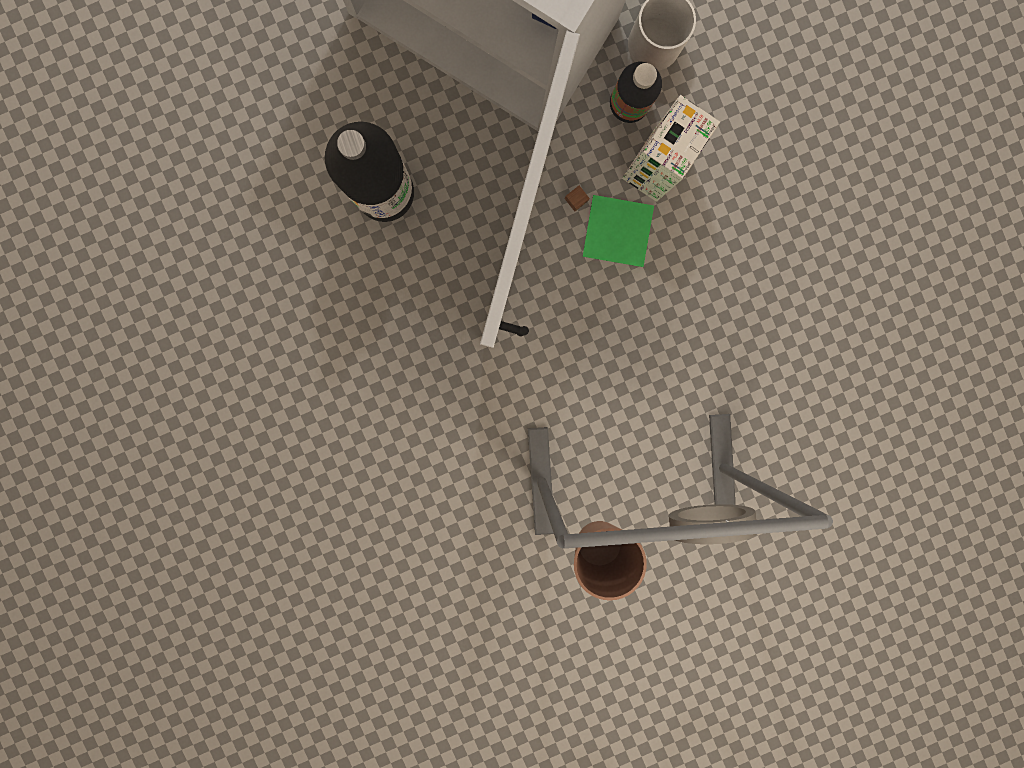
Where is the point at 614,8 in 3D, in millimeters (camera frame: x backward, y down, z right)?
(-1126, -483, 132)

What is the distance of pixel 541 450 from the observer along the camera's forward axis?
1.303 m

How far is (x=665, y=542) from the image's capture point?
132.6 cm

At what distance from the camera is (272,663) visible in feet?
4.329

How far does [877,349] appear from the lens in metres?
1.321

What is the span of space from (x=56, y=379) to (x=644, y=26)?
1.012m

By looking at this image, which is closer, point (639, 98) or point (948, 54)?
point (639, 98)

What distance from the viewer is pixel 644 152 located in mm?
1120

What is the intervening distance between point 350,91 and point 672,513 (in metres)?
0.768

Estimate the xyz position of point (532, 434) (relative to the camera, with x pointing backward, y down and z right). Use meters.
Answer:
(-1.302, 0.075, 0.031)

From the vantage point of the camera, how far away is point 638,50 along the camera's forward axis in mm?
1250

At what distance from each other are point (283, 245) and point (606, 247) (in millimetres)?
478

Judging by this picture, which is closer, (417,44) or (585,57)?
(585,57)

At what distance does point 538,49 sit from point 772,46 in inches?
16.99

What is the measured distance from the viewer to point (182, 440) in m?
1.302

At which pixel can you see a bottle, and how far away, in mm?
(635,92), 1187 mm

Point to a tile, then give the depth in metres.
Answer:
(618, 231), 1.300 metres

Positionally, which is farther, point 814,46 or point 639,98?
point 814,46

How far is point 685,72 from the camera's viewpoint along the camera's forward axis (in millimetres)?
1296
